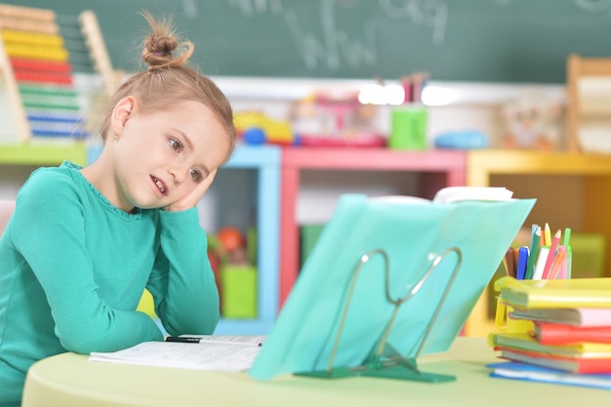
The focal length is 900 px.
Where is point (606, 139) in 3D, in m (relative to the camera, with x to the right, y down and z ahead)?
(1.06, -0.23, 3.18)

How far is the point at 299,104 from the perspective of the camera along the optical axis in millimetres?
3219

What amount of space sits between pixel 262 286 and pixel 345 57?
91cm

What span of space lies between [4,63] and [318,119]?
1.06m

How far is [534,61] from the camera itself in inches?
130

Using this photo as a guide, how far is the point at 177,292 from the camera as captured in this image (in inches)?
52.7

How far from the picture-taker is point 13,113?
2844 millimetres

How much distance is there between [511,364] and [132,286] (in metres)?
0.60

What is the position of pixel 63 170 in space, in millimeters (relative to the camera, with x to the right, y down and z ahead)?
(-325, -45, 1212)

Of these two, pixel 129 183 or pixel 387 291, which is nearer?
pixel 387 291

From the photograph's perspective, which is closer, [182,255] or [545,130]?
[182,255]

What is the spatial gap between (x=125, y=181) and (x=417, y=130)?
181 cm

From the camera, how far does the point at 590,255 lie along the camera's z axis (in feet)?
9.82

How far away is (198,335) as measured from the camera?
1.23 metres

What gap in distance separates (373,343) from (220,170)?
233 cm

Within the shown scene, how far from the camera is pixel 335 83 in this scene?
10.6ft

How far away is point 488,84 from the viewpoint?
10.7 feet

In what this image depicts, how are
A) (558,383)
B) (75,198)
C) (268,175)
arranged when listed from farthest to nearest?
(268,175) > (75,198) > (558,383)

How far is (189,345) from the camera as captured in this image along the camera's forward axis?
1.08 metres

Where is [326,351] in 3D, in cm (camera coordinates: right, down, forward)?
(2, 15, 90)

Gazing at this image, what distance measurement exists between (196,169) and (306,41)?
201 centimetres

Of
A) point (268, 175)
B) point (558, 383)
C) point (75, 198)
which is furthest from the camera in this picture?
point (268, 175)

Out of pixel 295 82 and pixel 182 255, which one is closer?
pixel 182 255
